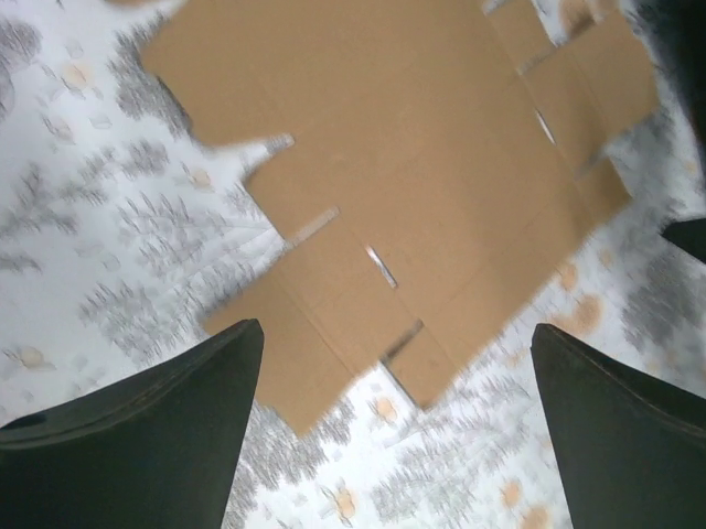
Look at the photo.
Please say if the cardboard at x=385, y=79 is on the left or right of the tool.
left

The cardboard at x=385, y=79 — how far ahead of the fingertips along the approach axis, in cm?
20.4

